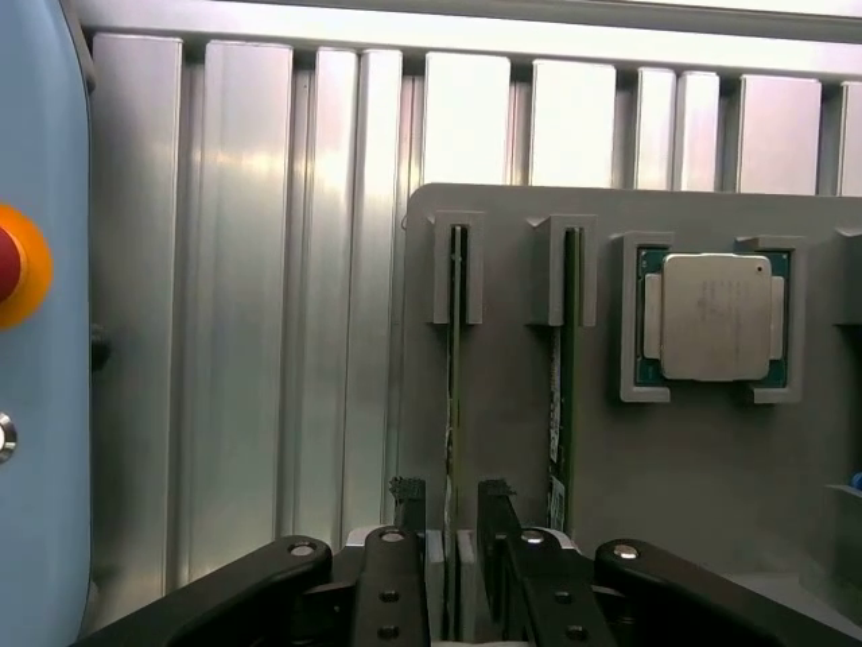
**From the camera's spot, on which side of the ram should I tell someone to look for the square silver chip near (714, 317), right or left?**
Right

**Once the image is turned upside down by a half-turn rotation, is the square silver chip near (714, 317) on the right or left of the ram?**
Left

